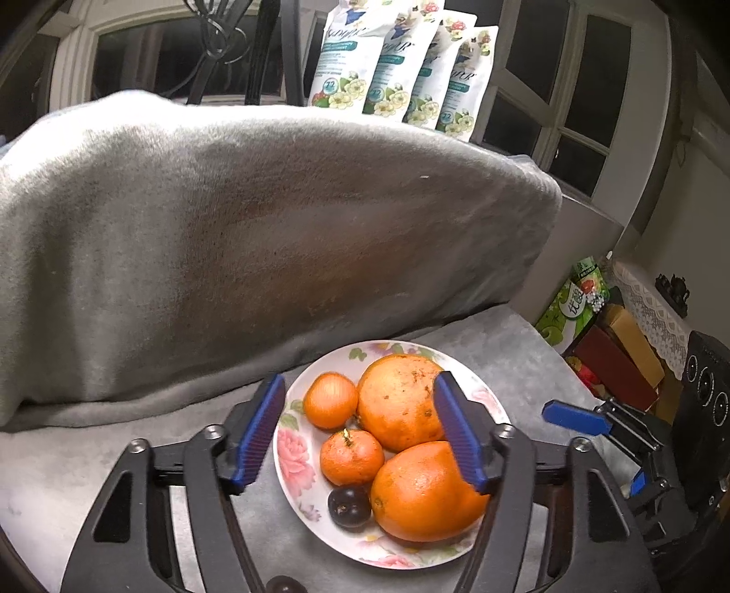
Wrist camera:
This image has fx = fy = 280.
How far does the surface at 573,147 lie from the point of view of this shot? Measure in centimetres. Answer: 118.6
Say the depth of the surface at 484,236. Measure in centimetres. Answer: 24.9
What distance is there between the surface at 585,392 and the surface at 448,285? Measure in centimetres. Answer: 23.9
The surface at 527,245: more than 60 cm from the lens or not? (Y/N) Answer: N
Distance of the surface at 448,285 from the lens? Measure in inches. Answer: 10.6
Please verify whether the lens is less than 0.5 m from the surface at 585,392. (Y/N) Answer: Y
